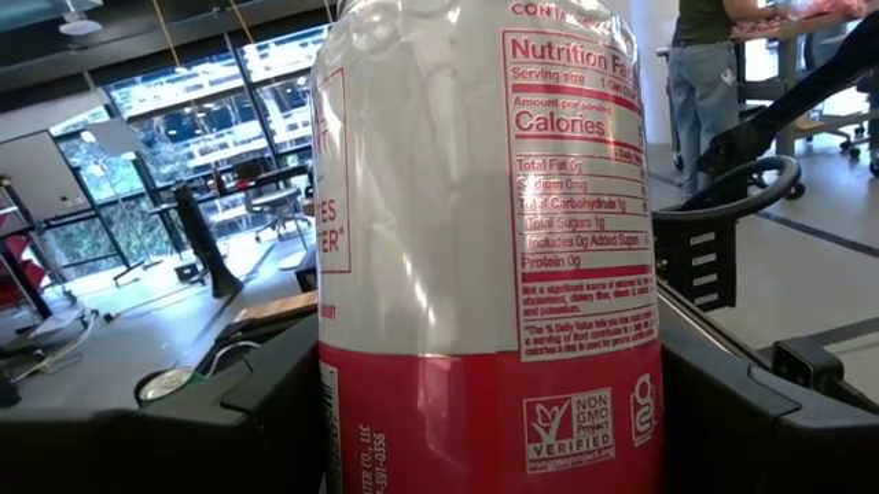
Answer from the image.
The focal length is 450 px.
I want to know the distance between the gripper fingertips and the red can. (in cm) 4.5
